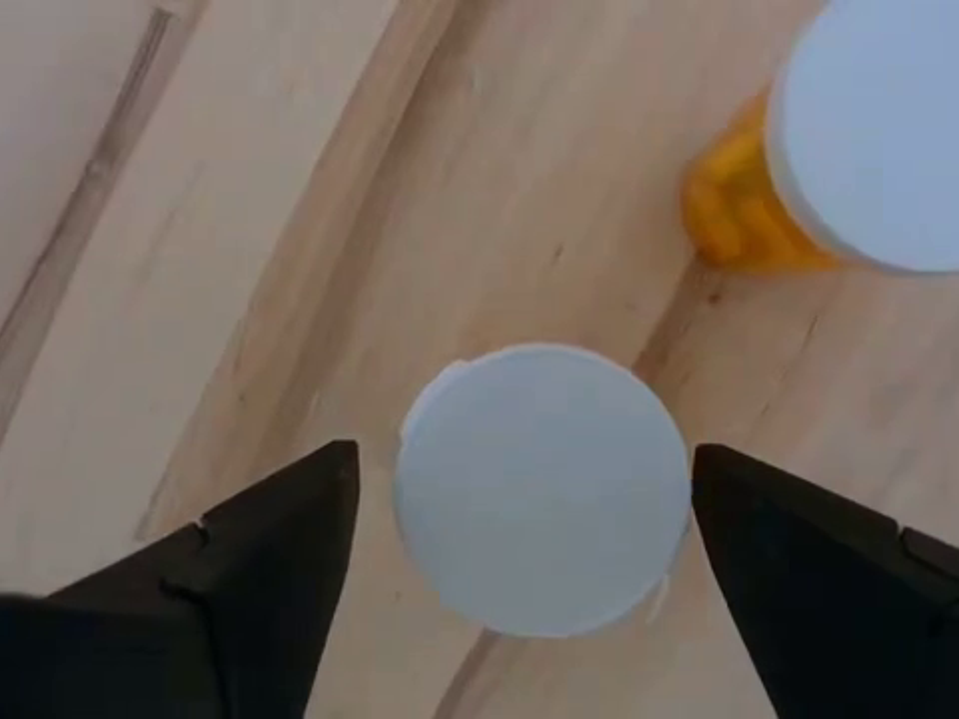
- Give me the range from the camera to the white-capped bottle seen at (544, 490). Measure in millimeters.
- 102 millimeters
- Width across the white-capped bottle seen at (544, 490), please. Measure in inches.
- 1.8 inches
